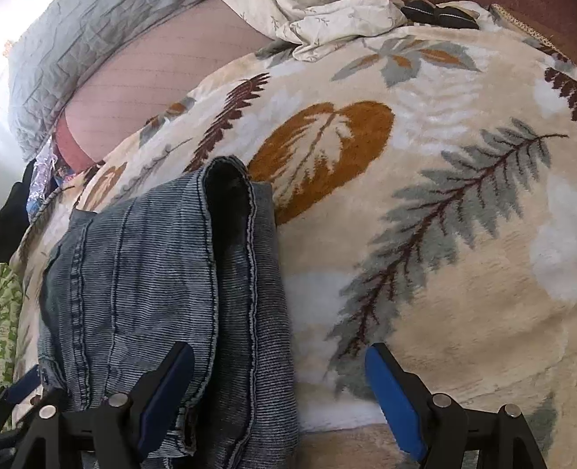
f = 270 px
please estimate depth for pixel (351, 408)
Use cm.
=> 10.2 cm.
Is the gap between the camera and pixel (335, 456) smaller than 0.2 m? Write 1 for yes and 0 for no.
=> 1
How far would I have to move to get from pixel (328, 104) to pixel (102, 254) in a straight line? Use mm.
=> 219 mm.
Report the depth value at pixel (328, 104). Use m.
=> 0.229 m.
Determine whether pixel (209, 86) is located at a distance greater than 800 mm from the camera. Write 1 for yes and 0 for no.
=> 0
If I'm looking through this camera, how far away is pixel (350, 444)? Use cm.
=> 9.2 cm.
